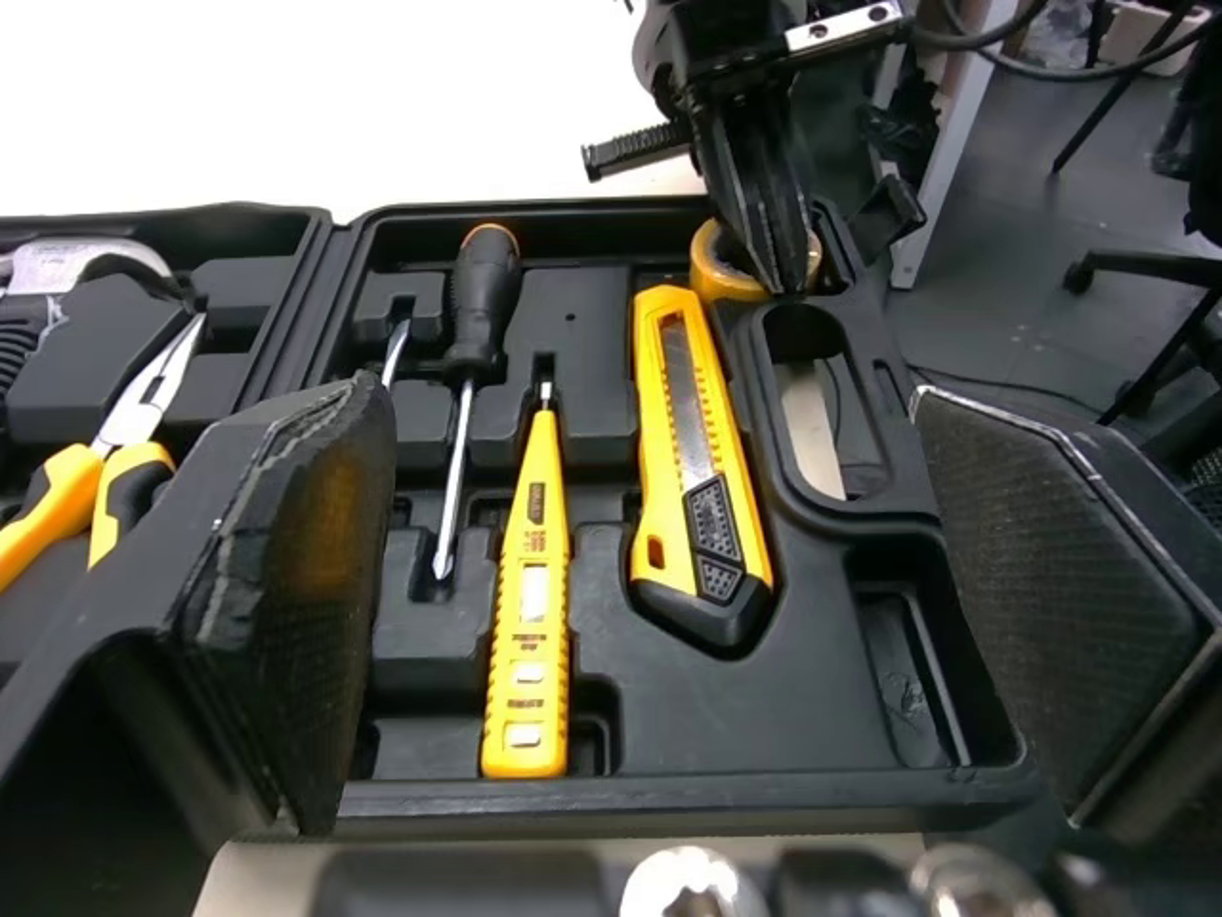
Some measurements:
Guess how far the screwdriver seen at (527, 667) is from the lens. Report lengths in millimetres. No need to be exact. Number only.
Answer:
180
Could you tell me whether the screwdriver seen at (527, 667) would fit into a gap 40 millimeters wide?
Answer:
yes
